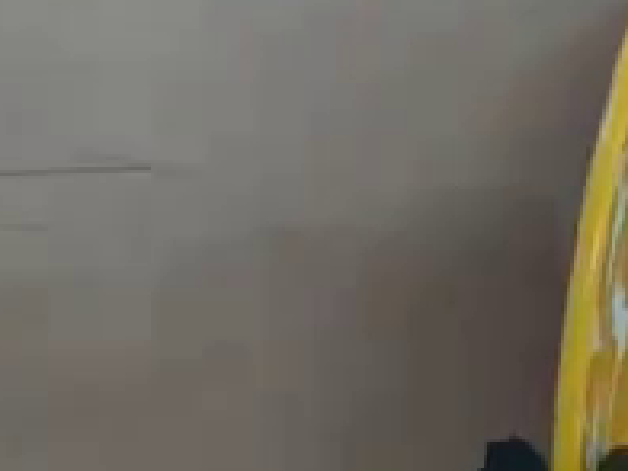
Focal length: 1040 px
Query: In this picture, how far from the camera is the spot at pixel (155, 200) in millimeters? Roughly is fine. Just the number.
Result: 114
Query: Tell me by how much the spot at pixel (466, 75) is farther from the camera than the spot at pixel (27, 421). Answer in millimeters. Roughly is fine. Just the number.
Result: 20
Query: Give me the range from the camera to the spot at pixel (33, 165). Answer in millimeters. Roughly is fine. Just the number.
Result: 109
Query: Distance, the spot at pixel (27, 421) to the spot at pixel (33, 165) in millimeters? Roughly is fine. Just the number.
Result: 26
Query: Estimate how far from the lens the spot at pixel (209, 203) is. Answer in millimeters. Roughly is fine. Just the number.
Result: 117
